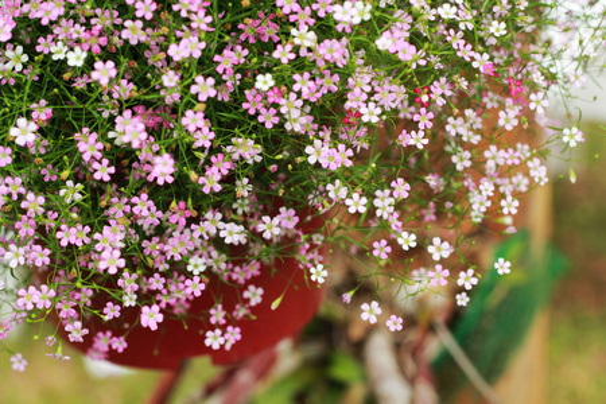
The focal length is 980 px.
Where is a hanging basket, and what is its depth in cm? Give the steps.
Position in the image: (195, 326)
Endpoints: (72, 345), (322, 288)
Size in the image = sqrt((322 - 72)^2 + (345 - 288)^2) = 256 px
Actual size: about 15.5 cm
Depth = focal length * actual size / size in the image = 980 * 15.5 / 256 = 59.3 cm
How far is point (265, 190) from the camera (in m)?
0.548
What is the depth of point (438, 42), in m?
0.512
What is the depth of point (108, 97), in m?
0.479
